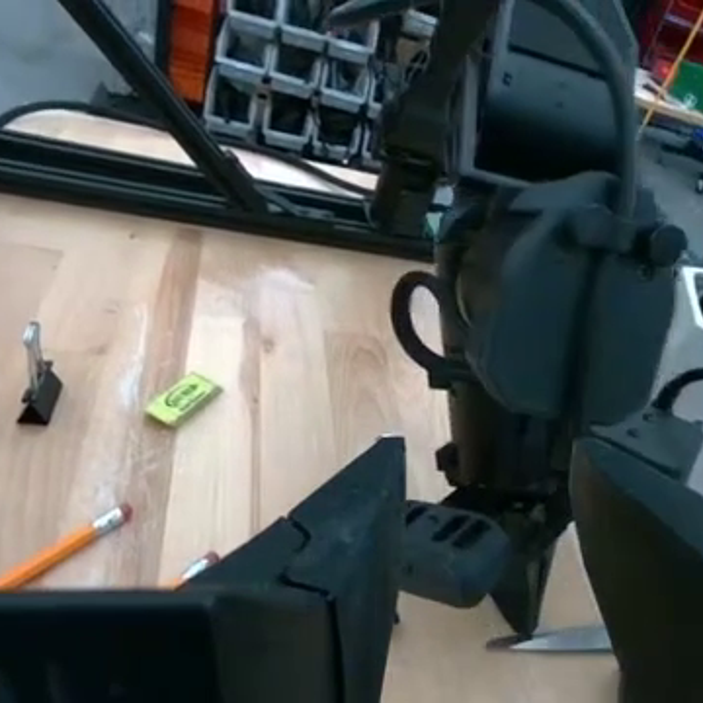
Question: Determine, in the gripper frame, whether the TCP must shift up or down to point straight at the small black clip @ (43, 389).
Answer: down

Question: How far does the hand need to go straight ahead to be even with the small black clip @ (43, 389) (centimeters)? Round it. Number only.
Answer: 22

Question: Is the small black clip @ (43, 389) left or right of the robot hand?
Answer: left

